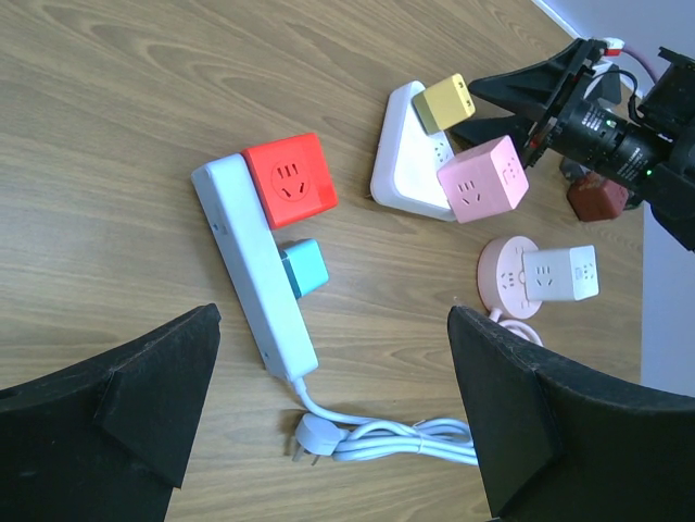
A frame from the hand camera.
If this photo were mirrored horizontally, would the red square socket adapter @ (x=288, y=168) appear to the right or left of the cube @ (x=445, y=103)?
right

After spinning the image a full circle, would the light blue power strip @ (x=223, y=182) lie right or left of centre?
left

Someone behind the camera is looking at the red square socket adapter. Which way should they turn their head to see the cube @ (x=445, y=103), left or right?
right

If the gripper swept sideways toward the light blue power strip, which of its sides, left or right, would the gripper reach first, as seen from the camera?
right

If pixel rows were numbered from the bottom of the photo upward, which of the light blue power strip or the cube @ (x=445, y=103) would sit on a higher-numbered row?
the cube

